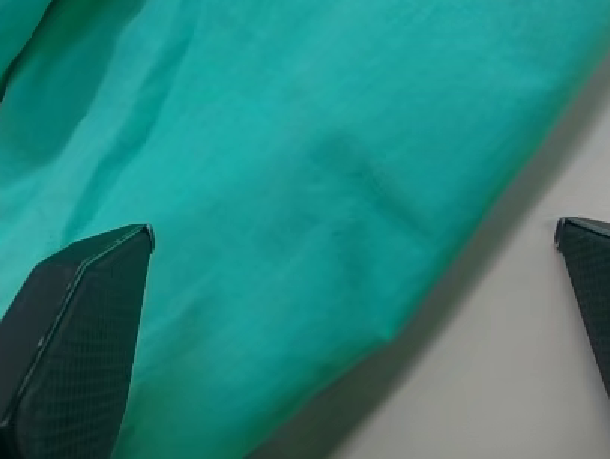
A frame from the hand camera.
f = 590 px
[INFO] camera-to-spot at (541, 288) distance (mm): 103
[INFO] distance camera to the spot at (120, 179) (mm): 145
[INFO] depth of the spot at (218, 369) (mm): 98
